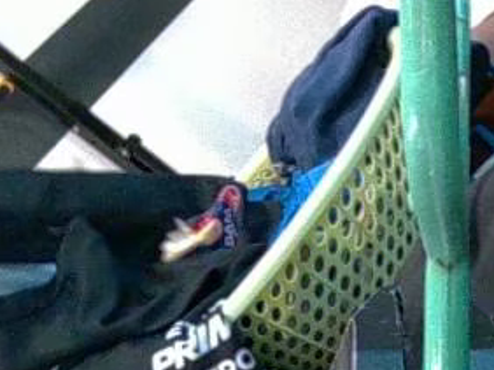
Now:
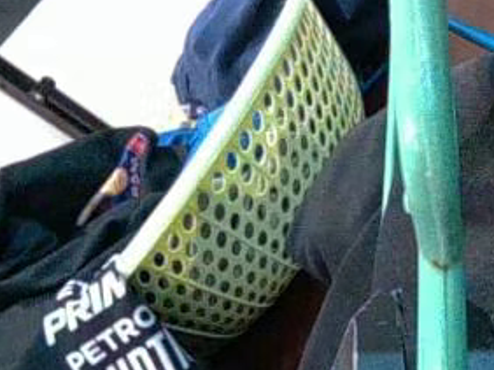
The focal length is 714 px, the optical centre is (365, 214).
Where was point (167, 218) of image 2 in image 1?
[272, 267]
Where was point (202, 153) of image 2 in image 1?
[306, 207]
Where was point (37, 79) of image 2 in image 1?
[125, 136]
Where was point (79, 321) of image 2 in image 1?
[186, 360]
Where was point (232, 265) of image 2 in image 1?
[326, 315]
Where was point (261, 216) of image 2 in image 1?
[357, 270]
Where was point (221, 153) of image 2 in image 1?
[325, 208]
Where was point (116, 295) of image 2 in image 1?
[221, 337]
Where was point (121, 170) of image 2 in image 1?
[216, 221]
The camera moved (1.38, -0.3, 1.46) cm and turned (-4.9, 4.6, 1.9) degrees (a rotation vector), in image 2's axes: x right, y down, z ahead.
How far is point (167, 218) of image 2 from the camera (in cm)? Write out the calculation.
Match in image 1: (272, 267)
Lens distortion: small
Corrected for the turn = (272, 267) rotated by (4.9, -4.6, -1.9) degrees = (214, 210)
Shift in x = 214 - 167 = 47 px
Pixels from centre = 214 - 365 = -151 px
Depth = (focal length * move right - pixels from centre * move ahead) / shift = (714 * 1.38 - (-151) * 1.46) / 47 = (985.32 - (-220.46)) / 47 = 1205.78 / 47 = 25.7 cm
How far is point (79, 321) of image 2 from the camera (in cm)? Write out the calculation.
Match in image 1: (186, 360)
Lens distortion: small
Corrected for the turn = (186, 360) rotated by (4.9, -4.6, -1.9) degrees = (131, 307)
Shift in x = 131 - 79 = 52 px
Pixels from centre = 131 - 365 = -234 px
Depth = (focal length * move right - pixels from centre * move ahead) / shift = (714 * 1.38 - (-234) * 1.46) / 52 = (985.32 - (-341.64)) / 52 = 1326.96 / 52 = 25.5 cm
